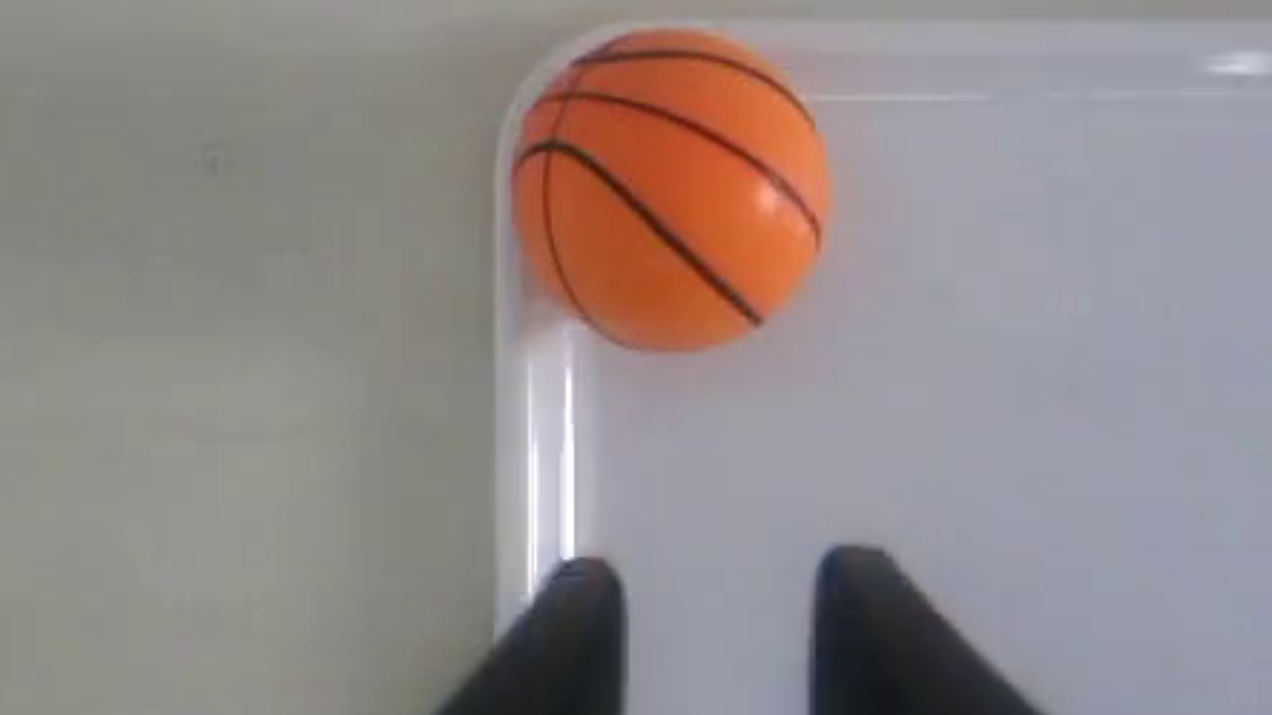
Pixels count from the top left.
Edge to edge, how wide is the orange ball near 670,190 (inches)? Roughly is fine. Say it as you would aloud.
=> Two inches
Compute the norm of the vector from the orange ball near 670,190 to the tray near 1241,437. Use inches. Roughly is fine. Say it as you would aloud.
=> Six inches
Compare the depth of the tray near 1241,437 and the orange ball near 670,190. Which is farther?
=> The tray
